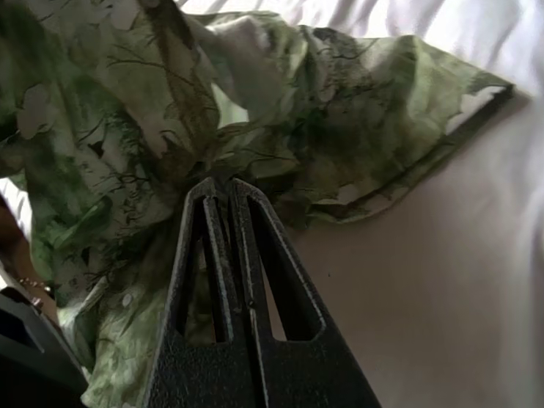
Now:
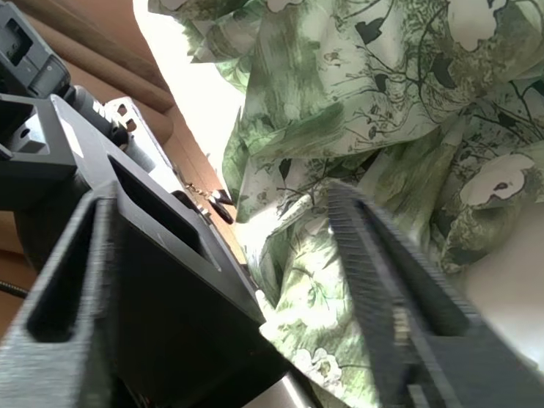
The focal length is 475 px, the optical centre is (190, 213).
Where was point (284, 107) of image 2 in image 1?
[67, 207]
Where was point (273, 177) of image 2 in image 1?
[79, 265]
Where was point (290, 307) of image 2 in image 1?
[101, 373]
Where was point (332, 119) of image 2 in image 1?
[106, 211]
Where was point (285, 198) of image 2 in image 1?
[90, 281]
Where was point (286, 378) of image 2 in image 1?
out of view
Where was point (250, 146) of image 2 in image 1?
[54, 243]
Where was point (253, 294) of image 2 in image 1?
[80, 369]
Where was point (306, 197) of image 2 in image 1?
[103, 278]
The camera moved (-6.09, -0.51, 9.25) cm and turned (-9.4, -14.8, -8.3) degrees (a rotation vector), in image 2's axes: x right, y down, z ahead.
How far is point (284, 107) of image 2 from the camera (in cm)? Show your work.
Match in image 1: (67, 207)
Lens distortion: small
With the camera's turn undone = (67, 207) rotated by (9.4, 14.8, 8.3) degrees = (199, 121)
Disparity in x = 199 - 284 = -85 px
Pixels from centre = 199 - 190 = 9 px
Depth = (focal length * move right - pixels from centre * move ahead) / disparity = (475 * (-6.09) - 9 * 9.25) / (-85) = (-2892.75 - 83.25) / (-85) = -2976 / (-85) = 35.0 cm
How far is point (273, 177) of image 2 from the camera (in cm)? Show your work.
Match in image 1: (79, 265)
Lens distortion: small
With the camera's turn undone = (79, 265) rotated by (9.4, 14.8, 8.3) degrees = (203, 179)
Disparity in x = 203 - 273 = -70 px
Pixels from centre = 203 - 190 = 13 px
Depth = (focal length * move right - pixels from centre * move ahead) / disparity = (475 * (-6.09) - 13 * 9.25) / (-70) = (-2892.75 - 120.25) / (-70) = -3013 / (-70) = 43.0 cm
